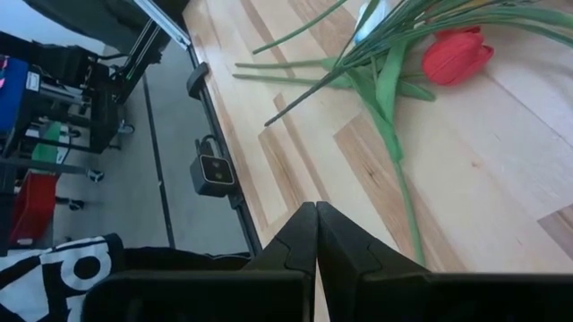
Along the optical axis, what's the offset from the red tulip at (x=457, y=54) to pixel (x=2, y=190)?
246.8cm

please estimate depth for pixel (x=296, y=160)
33.1cm

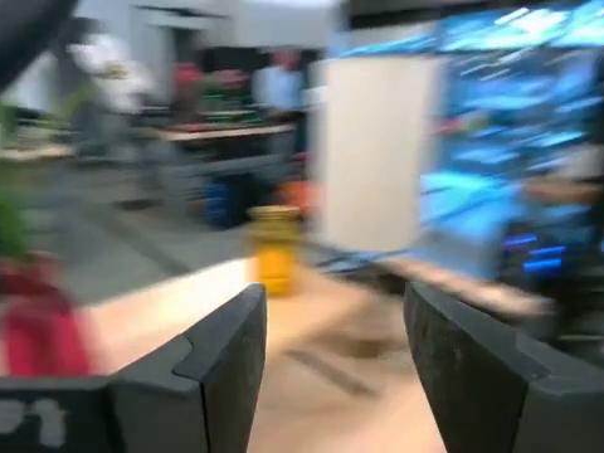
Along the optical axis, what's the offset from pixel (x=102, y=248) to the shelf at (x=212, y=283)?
-263.5cm

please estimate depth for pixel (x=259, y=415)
48.7cm

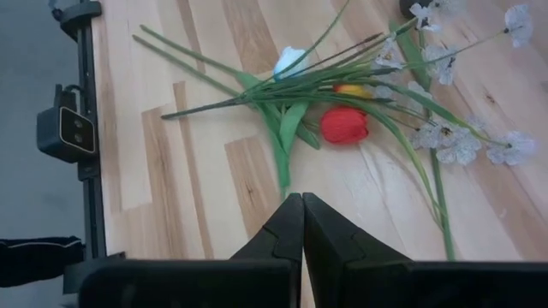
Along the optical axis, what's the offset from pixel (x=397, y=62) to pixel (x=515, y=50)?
6.7cm

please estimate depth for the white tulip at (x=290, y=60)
28.8cm

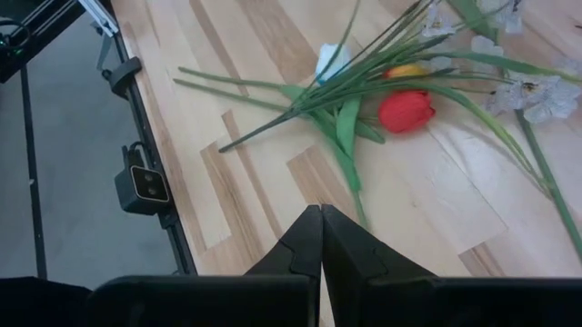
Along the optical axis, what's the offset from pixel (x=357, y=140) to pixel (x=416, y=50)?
-4.3cm

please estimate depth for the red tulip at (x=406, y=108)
25.3cm

